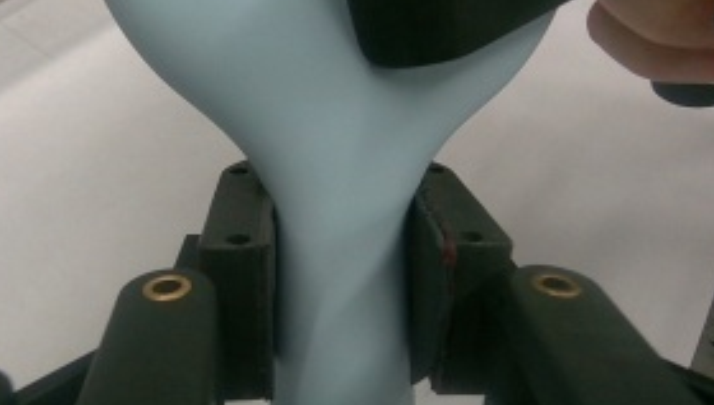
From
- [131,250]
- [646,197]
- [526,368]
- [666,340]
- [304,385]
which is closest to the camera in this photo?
[526,368]

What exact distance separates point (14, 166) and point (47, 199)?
0.021 metres

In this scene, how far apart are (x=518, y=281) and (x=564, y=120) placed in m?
0.211

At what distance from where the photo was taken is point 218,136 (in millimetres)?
225

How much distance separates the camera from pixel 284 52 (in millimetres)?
72

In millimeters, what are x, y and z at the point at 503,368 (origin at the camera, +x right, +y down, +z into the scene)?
(19, 22, 73)

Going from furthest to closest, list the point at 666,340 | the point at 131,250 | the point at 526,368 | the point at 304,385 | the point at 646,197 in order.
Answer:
the point at 646,197 > the point at 666,340 > the point at 131,250 > the point at 304,385 > the point at 526,368

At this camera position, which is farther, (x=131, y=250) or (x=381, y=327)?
(x=131, y=250)

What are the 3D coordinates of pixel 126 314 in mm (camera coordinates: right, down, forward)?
(-29, 14, 67)

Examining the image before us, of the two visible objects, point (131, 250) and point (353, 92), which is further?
point (131, 250)

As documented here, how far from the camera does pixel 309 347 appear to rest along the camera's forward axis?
9.1 centimetres

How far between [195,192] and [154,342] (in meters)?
0.152

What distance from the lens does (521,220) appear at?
23.0cm

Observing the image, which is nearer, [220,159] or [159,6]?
[159,6]

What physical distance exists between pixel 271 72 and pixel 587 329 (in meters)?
0.051

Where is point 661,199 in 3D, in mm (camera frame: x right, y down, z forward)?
(130, -1, 252)

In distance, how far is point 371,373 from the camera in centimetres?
9.2

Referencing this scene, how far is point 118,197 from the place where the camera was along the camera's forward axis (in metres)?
0.199

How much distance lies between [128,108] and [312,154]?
0.173m

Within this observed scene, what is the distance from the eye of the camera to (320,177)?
8.1 cm

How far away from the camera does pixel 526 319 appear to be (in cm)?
7.0

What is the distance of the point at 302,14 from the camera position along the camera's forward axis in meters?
0.071

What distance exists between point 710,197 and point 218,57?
255 mm
